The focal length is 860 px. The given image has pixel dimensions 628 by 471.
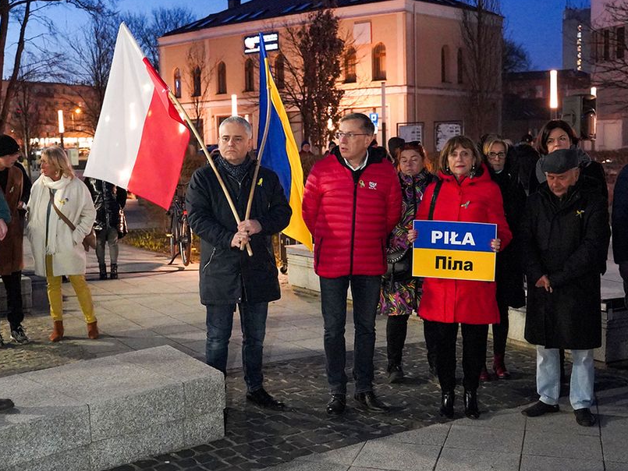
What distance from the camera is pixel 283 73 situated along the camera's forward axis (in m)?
48.8

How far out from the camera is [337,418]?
20.1 ft

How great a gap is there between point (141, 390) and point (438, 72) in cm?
4864

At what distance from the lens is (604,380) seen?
7.15 metres

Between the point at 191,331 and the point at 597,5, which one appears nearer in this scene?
the point at 191,331

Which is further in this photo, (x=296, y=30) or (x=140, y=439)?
(x=296, y=30)

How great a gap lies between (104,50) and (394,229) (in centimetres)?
5749

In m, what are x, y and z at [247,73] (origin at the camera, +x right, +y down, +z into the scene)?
(-4.28, -10.46, 55.40)

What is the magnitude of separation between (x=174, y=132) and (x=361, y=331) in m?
2.04

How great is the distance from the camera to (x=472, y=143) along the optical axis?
6.05 m

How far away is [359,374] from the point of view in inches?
251

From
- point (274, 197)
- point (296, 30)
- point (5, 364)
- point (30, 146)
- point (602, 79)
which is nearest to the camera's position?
point (274, 197)

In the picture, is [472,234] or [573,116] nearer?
[472,234]

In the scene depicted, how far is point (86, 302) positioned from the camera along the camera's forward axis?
868 cm

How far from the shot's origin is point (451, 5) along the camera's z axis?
52169 mm

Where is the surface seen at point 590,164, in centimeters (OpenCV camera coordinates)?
(212, -55, 680)

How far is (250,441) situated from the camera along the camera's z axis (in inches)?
223

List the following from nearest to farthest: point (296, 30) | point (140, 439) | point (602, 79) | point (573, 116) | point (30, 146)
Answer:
1. point (140, 439)
2. point (573, 116)
3. point (602, 79)
4. point (296, 30)
5. point (30, 146)

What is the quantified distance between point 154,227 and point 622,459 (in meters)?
16.5

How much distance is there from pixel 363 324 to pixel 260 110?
1928 mm

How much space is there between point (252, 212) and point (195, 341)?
2.82 meters

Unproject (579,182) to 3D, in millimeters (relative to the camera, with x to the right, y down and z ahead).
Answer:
(1829, -371, 6106)

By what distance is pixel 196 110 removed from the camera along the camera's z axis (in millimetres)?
58799
